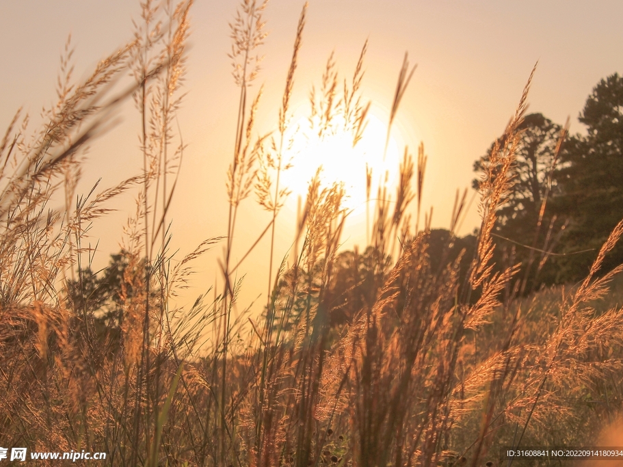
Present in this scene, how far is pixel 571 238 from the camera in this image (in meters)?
22.2

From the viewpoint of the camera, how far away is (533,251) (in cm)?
154

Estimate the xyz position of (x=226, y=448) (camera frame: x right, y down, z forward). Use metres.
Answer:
(-0.31, 0.79, 1.95)

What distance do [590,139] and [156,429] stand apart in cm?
2513

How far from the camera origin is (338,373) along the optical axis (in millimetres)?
1783

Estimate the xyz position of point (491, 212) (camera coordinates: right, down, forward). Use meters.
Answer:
(0.53, -0.06, 1.56)

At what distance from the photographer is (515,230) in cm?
2713

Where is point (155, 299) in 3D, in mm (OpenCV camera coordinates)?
(-557, 237, 1892)

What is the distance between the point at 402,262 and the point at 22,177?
109cm

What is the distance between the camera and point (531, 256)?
5.25 feet

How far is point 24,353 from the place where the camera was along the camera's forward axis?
2044mm

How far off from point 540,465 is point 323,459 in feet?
4.08

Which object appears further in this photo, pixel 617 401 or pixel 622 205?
pixel 622 205

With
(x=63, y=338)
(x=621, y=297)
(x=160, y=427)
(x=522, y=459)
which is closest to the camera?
(x=160, y=427)

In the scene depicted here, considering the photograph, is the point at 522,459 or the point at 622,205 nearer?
the point at 522,459

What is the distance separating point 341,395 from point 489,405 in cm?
54

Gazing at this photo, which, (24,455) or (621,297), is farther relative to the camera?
(621,297)

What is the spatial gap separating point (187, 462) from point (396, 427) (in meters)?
1.01

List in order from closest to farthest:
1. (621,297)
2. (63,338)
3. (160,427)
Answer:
1. (160,427)
2. (63,338)
3. (621,297)

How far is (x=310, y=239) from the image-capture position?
175 centimetres

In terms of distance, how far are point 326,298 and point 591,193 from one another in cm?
2282

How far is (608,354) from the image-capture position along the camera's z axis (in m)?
3.74

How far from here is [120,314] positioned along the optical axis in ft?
8.20
